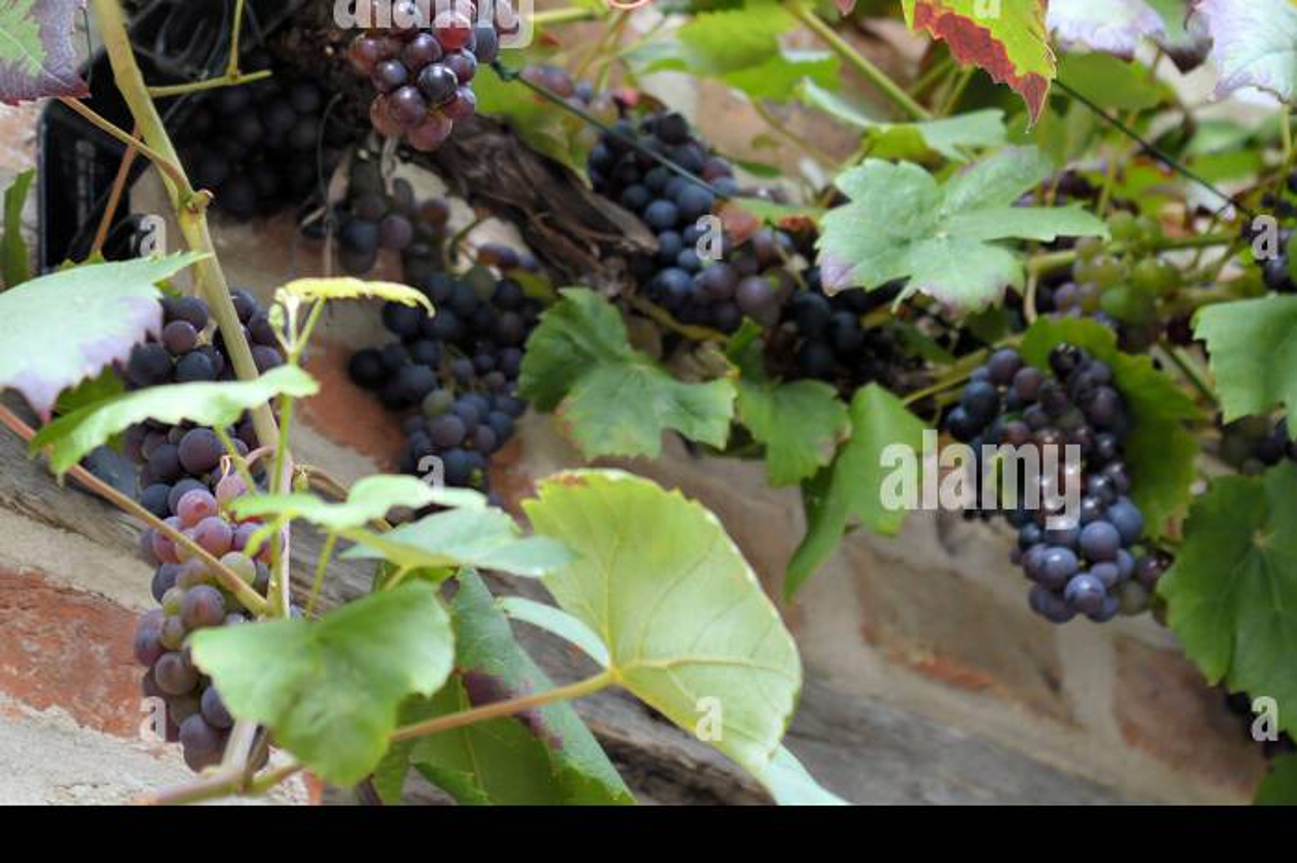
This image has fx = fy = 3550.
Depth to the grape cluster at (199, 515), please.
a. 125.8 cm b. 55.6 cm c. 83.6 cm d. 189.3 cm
a
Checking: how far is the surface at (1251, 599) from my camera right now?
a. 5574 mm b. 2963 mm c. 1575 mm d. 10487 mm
c
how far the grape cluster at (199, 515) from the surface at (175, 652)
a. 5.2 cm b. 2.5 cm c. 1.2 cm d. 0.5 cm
a
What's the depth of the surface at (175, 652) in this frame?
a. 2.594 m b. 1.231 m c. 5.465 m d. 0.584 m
b
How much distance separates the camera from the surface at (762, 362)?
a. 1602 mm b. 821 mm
a
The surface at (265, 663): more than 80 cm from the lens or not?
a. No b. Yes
b
